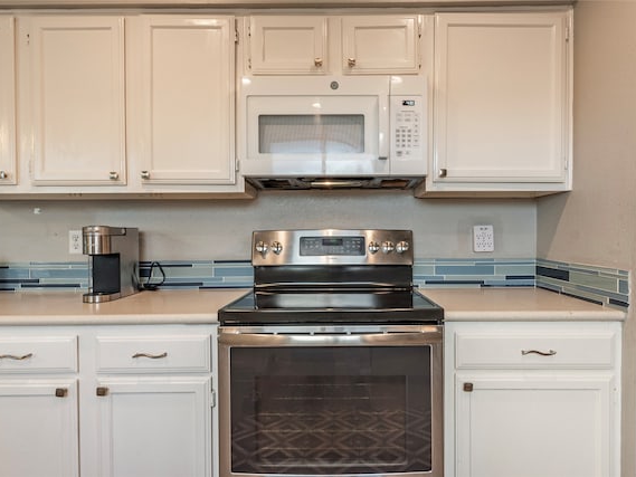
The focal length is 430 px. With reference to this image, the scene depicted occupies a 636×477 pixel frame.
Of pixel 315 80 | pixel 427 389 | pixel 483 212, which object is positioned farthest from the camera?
pixel 483 212

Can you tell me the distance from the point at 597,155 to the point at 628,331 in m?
0.61

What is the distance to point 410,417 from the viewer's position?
1403 mm

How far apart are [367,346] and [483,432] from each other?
49 cm

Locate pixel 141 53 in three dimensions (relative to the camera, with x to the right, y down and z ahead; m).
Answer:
(-0.69, -0.73, 1.72)

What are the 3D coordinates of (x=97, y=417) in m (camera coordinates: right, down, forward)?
(-0.72, 0.59, 1.45)

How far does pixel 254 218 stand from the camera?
2033mm

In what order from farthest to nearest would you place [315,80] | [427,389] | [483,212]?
[483,212]
[315,80]
[427,389]

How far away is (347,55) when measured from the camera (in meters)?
1.69

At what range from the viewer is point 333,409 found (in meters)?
1.41

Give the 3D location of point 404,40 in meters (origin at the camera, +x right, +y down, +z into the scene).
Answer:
(0.34, -0.78, 1.69)

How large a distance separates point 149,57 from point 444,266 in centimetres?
153

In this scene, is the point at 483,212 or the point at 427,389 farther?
the point at 483,212

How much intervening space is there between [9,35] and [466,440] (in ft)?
7.44

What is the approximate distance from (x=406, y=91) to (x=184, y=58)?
2.86ft

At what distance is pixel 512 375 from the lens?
142 centimetres

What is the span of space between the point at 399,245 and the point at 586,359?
0.82 m

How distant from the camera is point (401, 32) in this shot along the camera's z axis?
66.5 inches

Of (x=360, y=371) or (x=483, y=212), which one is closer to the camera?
(x=360, y=371)

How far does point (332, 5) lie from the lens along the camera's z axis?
170cm

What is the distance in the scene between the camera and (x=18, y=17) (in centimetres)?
175

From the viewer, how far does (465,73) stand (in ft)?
5.51
